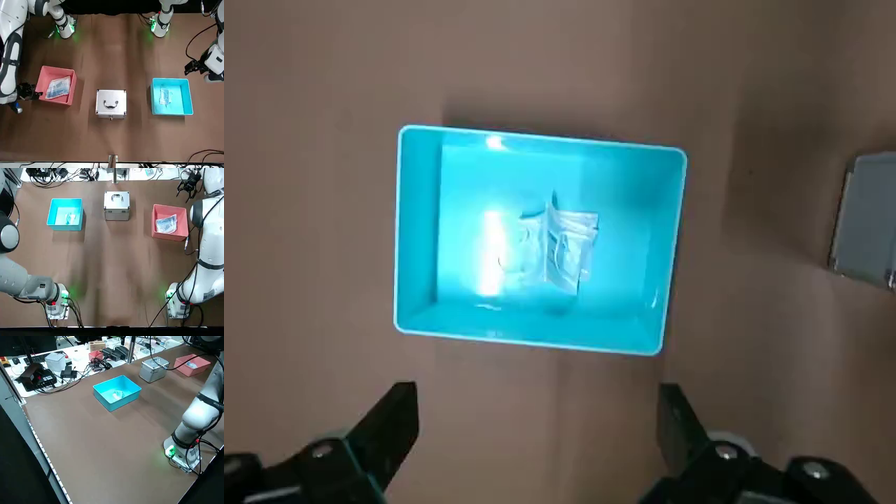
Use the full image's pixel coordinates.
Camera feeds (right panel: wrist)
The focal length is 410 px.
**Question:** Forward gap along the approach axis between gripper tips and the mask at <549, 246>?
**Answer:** Roughly 0.412 metres ahead of the tips.

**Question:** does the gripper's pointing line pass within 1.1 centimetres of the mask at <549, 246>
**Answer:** No.

